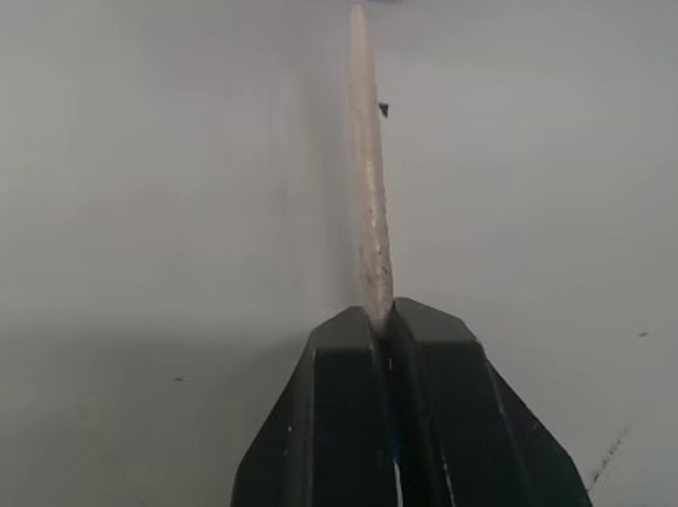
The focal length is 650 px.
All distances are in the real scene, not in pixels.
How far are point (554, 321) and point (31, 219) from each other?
0.308 ft

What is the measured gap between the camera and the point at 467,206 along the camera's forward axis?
12.1cm

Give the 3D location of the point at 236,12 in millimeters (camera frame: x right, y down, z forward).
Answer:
(-21, -48, 130)

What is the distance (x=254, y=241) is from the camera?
0.372ft

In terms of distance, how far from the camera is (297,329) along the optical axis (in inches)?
4.30

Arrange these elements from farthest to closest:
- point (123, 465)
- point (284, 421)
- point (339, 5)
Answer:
point (339, 5) > point (123, 465) > point (284, 421)

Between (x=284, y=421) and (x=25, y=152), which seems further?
(x=25, y=152)

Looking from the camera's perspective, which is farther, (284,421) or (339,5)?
(339,5)

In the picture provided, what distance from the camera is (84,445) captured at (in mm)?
99

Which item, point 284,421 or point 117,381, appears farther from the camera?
point 117,381

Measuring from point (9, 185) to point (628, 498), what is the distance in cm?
12.0

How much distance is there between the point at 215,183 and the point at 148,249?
1.7cm

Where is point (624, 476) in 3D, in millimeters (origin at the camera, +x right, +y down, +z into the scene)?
(49, 38, 111)

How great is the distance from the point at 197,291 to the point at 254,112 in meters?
0.037

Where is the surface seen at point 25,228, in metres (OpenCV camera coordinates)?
(-0.054, -0.004, 0.109)

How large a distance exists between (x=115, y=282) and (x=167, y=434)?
0.027 meters

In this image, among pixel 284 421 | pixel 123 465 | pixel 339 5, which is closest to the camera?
pixel 284 421

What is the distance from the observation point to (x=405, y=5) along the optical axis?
0.448 ft

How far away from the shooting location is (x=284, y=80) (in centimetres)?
12.5

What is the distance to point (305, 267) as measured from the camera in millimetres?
113

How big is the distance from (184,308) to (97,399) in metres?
0.020

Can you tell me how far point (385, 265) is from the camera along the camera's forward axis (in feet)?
0.373

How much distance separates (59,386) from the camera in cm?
10.1
